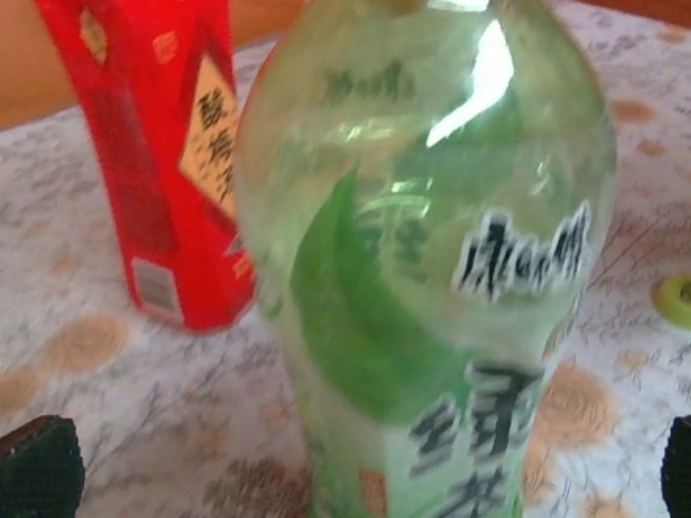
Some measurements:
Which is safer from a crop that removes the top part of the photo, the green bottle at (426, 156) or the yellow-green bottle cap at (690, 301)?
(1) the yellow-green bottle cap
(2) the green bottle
1
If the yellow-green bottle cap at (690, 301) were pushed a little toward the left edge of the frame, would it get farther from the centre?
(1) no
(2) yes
1
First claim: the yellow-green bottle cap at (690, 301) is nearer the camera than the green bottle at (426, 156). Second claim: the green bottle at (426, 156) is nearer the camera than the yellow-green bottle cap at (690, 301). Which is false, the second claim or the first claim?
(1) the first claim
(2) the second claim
1
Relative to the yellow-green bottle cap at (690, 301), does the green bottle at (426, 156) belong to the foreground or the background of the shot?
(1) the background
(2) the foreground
2
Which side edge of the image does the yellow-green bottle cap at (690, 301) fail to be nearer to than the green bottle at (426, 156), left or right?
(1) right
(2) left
2
